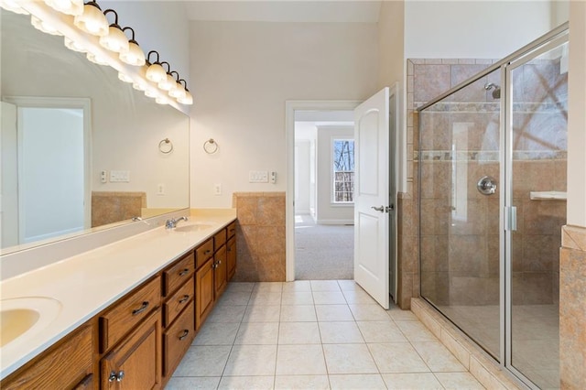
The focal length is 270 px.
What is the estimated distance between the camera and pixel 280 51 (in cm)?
299

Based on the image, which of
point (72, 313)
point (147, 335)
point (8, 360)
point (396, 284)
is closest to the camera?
point (8, 360)

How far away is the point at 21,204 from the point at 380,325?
2338mm

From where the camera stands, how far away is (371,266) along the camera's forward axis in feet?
8.79

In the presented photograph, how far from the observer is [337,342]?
1.94m

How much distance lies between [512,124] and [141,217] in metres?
2.53

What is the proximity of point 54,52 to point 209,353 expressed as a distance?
1927 mm

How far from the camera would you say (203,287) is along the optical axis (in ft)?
6.23

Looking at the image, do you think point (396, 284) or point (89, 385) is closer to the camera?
point (89, 385)

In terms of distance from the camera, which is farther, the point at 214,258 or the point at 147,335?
the point at 214,258

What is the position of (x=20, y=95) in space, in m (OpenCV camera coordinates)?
(-1.15, -0.42, 1.15)

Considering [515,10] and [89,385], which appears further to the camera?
[515,10]

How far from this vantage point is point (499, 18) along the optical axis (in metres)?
2.42

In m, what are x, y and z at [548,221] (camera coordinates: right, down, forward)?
(2.06, 0.21, 2.21)

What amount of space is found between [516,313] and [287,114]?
2538 millimetres

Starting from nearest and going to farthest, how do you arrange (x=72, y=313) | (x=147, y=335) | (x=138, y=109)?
(x=72, y=313)
(x=147, y=335)
(x=138, y=109)

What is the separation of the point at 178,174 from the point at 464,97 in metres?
2.66

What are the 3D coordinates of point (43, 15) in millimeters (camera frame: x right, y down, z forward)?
(-1166, -841, 1280)

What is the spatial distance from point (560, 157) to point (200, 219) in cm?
316

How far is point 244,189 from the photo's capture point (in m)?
3.03

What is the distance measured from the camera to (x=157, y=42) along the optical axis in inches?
92.5

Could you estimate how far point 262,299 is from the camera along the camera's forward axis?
263 centimetres

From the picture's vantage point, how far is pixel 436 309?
222 centimetres
